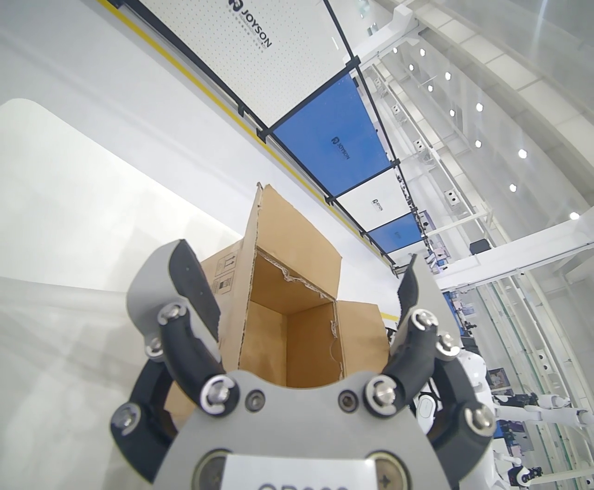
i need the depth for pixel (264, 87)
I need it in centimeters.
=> I'd estimate 196.3 cm.
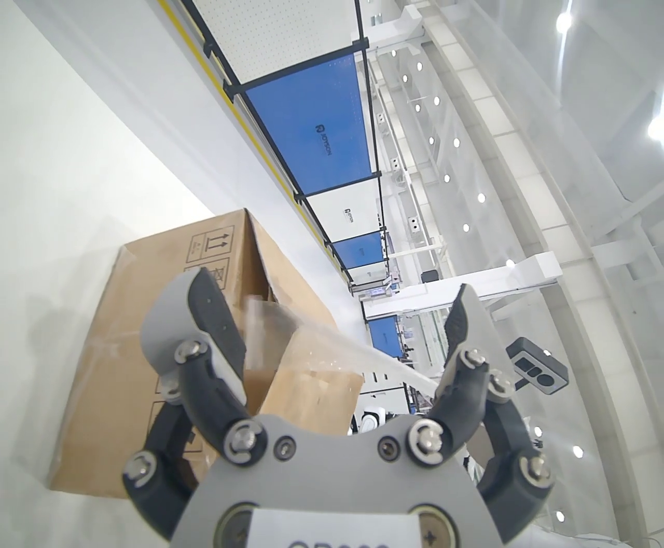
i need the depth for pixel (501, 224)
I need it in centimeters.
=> I'd estimate 718.0 cm.
